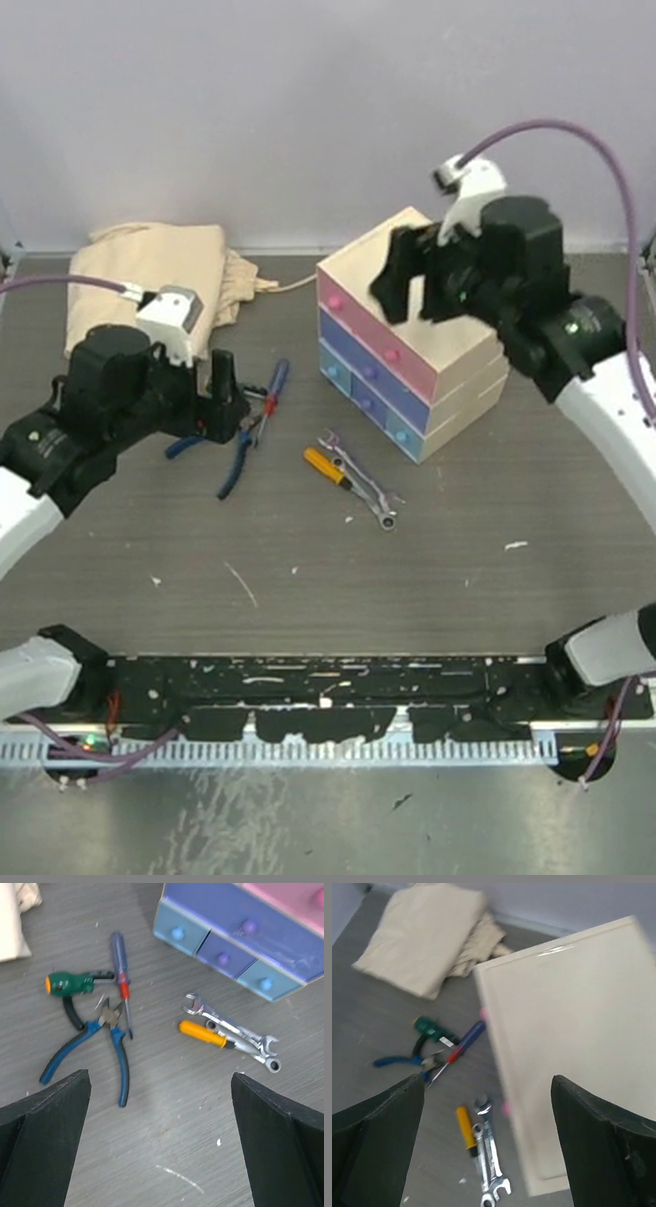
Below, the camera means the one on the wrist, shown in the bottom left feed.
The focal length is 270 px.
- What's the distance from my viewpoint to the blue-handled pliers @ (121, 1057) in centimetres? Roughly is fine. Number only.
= 37
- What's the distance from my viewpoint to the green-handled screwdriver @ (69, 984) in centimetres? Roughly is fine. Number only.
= 35
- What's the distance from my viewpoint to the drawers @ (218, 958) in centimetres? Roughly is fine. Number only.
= 40
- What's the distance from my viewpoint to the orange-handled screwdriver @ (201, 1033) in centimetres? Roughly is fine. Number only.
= 39
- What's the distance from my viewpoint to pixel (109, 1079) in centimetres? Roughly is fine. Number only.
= 37
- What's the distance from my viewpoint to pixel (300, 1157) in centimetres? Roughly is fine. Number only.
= 7
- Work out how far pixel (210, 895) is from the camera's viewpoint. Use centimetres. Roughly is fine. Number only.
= 31
